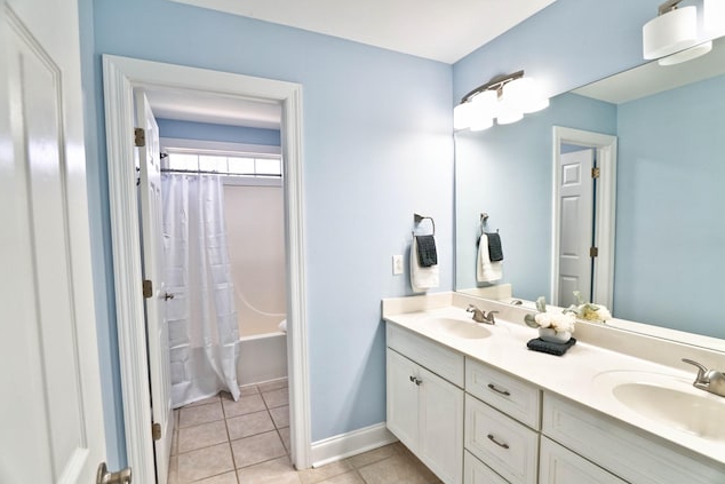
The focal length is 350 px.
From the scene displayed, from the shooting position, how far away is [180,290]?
2714 millimetres

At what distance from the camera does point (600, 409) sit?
1.00 metres

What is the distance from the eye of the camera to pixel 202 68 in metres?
1.66

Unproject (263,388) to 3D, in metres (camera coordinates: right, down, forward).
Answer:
(-0.84, 1.25, 2.95)

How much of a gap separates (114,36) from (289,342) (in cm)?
167

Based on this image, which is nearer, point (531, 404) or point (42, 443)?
point (42, 443)

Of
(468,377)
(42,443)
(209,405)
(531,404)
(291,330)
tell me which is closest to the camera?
(42,443)

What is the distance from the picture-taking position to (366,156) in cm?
205

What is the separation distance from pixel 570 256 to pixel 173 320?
270 centimetres

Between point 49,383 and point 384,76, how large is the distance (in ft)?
6.80

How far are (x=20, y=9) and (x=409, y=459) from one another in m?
2.37

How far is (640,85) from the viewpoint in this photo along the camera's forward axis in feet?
4.60

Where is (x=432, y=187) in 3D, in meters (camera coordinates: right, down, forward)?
(0.46, -0.36, 2.28)

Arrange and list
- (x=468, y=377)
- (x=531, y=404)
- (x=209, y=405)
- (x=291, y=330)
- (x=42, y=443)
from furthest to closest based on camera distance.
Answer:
(x=209, y=405), (x=291, y=330), (x=468, y=377), (x=531, y=404), (x=42, y=443)

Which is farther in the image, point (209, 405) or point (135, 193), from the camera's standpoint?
point (209, 405)

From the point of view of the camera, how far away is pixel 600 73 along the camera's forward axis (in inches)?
60.2

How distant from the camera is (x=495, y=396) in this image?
1.36m

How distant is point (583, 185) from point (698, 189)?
43 cm

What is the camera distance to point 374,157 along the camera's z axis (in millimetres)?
2076

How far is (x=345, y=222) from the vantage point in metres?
2.02

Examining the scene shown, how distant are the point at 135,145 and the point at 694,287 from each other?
95.2 inches

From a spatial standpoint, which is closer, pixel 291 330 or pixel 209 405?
pixel 291 330

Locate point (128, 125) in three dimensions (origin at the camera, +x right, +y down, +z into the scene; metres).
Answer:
(-1.04, -0.52, 1.54)
